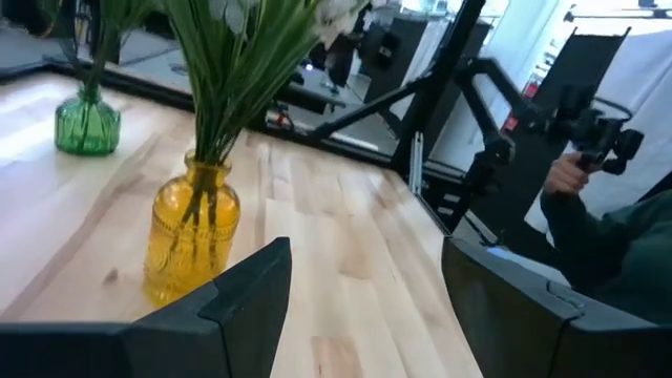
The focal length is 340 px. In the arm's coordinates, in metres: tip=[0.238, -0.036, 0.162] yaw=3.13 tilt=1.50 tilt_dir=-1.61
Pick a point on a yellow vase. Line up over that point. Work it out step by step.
Yellow vase: at (196, 205)
Where the gripper would land: below the image
Gap right in the image ≈ -0.088 m
Gap up in the image ≈ 0.126 m
Image right, in the arm's axes = (cos(yaw), sin(yaw)) = (cos(3.13), sin(3.13)) = (-1.000, 0.012)
Image up, in the arm's axes = (-sin(yaw), cos(yaw)) = (-0.012, -1.000)
Move = gap right × image right + gap up × image up = -0.088 × (-1.000, 0.012) + 0.126 × (-0.012, -1.000) = (0.086, -0.127) m
New position = tip + move = (0.238, -0.036) + (0.086, -0.127) = (0.324, -0.163) m
Length of the move = √(0.086² + (-0.127)²) = 0.153 m
Already lined up (within 0.02 m)? 0.153 ≥ 0.02, so no
